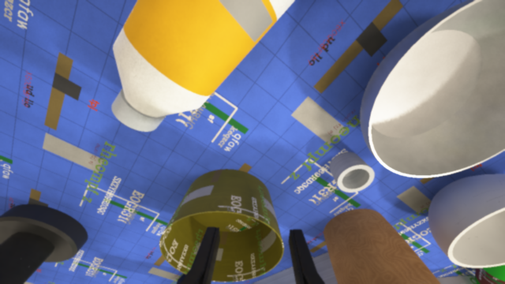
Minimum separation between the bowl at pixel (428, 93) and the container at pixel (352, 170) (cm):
1.3
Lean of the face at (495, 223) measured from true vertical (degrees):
31
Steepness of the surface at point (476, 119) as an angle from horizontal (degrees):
55
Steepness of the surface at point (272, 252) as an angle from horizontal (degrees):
84
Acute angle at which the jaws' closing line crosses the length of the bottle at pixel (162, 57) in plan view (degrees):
45
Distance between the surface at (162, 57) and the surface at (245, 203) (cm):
11.5
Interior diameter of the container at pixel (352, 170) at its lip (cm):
2.4
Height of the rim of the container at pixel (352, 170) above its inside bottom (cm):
1.7
